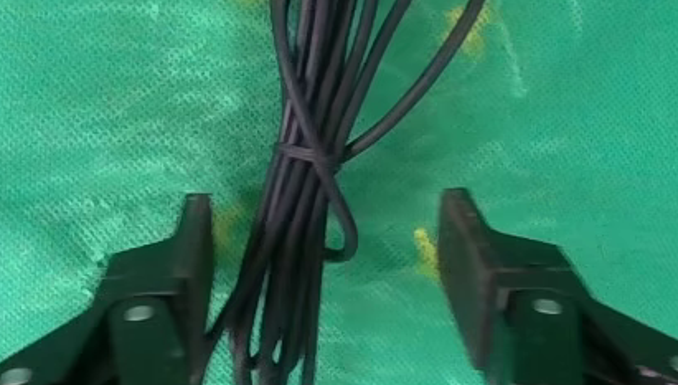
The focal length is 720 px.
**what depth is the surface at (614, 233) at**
Looks like 8.0 in.

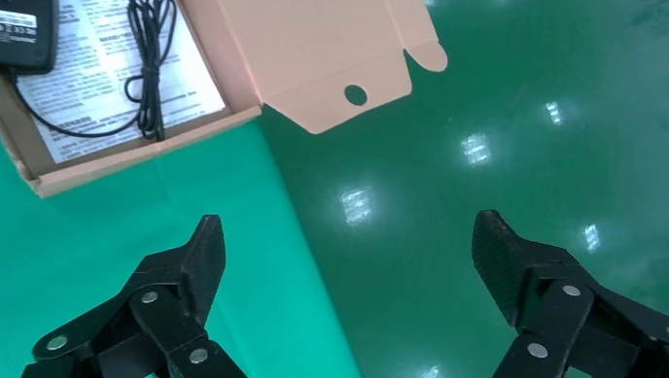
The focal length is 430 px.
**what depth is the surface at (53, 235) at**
Looks like 12.0 in.

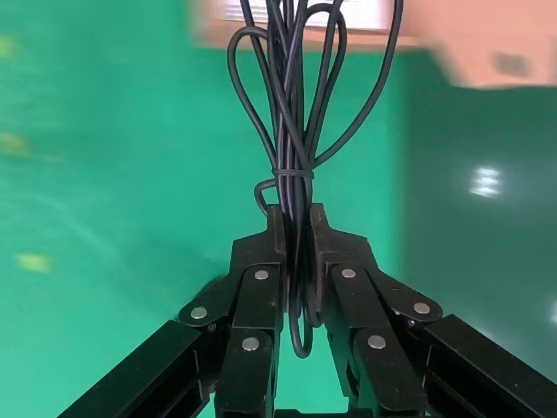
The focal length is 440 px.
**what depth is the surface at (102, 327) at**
Looks like 12.1 in.

